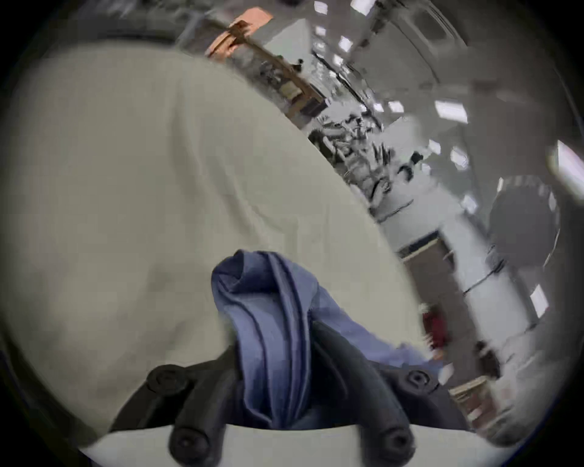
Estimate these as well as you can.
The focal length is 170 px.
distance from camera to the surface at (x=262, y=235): 218 millimeters.
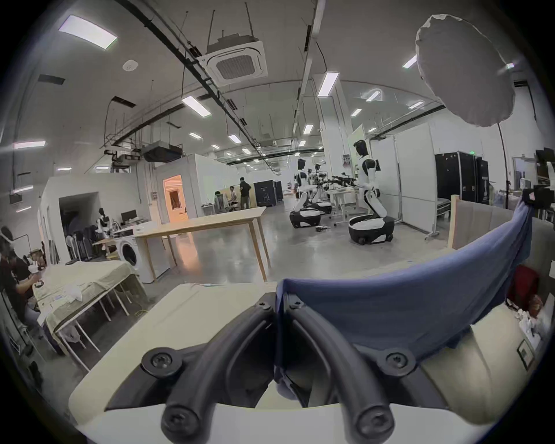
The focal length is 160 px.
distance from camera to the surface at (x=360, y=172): 2148 millimeters.
